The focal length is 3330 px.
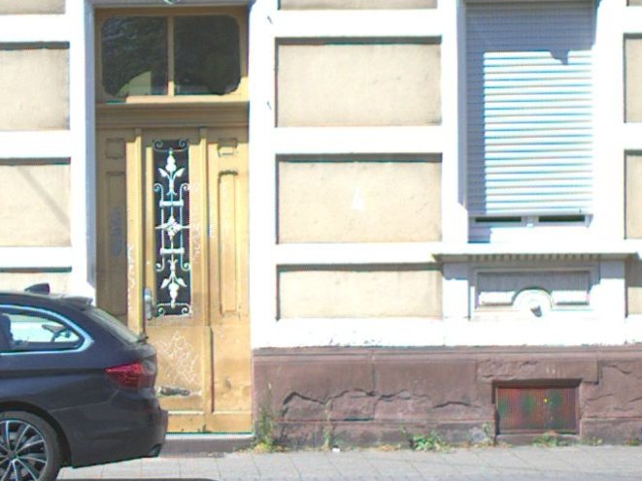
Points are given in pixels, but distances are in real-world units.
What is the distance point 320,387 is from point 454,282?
1423 millimetres

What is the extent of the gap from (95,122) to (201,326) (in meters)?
1.93

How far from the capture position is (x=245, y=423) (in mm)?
28067

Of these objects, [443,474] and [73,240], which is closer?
[443,474]

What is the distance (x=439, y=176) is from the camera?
27.9 m

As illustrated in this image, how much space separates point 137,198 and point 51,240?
851mm

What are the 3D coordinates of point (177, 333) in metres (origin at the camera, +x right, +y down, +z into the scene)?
(-1.21, 0.78, 28.05)

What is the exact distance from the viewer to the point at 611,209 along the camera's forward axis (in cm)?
2813

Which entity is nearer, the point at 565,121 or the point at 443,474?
the point at 443,474

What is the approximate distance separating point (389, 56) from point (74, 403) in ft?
20.1

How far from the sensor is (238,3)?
27890mm

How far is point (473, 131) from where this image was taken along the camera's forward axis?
91.7ft

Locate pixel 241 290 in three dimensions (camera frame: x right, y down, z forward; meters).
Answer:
(-0.67, 0.42, 28.09)

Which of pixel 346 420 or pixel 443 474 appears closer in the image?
pixel 443 474

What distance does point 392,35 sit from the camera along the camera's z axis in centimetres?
2788

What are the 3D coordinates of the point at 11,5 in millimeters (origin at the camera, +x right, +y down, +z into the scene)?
(-2584, -1954, 27779)

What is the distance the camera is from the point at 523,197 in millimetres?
28139

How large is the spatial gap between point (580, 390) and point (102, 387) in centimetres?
614

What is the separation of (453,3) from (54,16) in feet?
10.9

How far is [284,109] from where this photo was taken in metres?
27.9

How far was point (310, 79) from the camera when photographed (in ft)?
91.5
